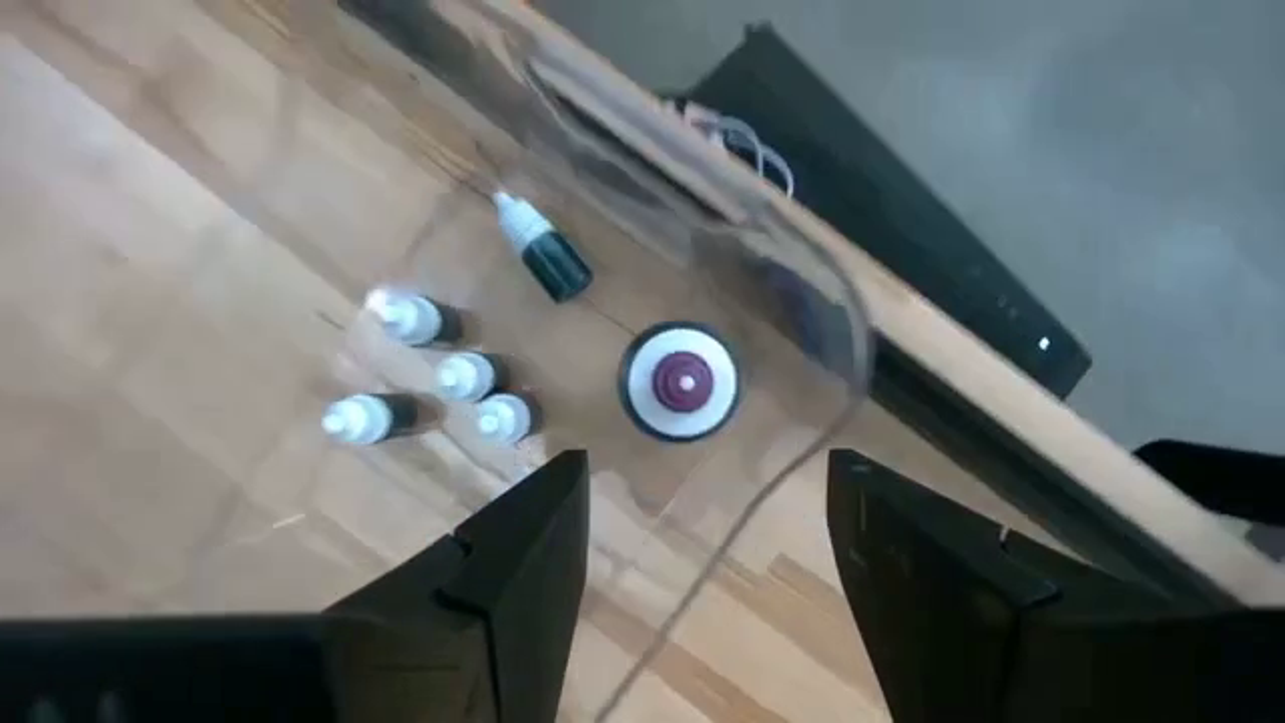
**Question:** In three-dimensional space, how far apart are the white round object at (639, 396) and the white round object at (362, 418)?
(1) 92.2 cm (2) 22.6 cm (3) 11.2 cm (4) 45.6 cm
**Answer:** 3

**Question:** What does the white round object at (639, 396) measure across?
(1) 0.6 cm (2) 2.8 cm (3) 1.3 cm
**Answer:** 2

